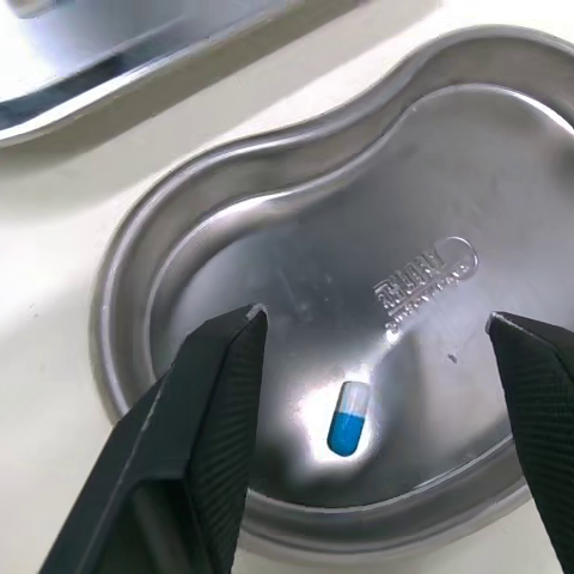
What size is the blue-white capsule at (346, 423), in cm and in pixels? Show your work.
Real size ≈ 2.0 cm
Endpoints: (339, 455), (357, 382)
Size in pixels = √((357 − 339)² + (455 − 382)²) = 75 px
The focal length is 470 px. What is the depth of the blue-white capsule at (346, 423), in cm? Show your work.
Distance = focal length × real size / size in pixels = 470 × 2.0 / 75 = 12.5 cm
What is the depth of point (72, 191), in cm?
13.2
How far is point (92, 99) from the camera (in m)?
0.128
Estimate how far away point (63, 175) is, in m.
0.133
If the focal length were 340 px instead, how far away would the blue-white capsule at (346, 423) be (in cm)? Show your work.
Distance = focal length × real size / size in pixels = 340 × 2.0 / 75 = 9.1 cm
